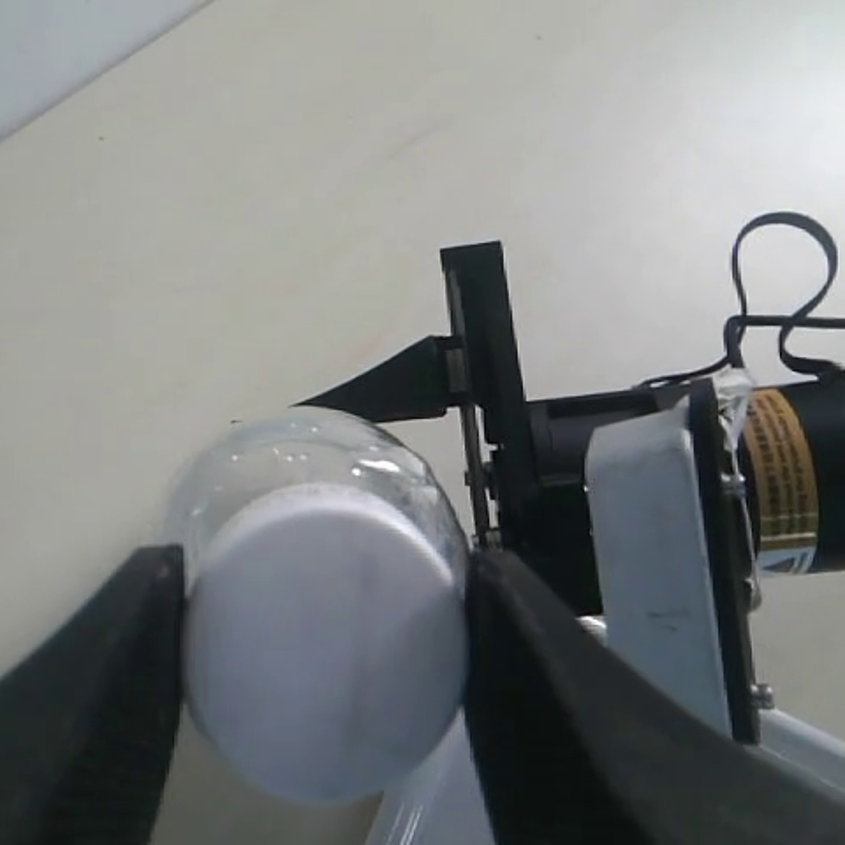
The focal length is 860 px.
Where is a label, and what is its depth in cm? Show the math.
Pixel: (787, 502)
Endpoints: (774, 390), (792, 572)
Size in the image = sqrt((792 - 774)^2 + (572 - 390)^2) = 183 px
True size ≈ 5.1 cm
Depth = focal length * true size / size in the image = 860 * 5.1 / 183 = 24.0 cm
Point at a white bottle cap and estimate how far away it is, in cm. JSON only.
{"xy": [375, 685], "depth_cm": 8.2}
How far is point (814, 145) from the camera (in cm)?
48.5
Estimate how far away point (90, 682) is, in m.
0.077
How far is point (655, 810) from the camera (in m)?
0.061
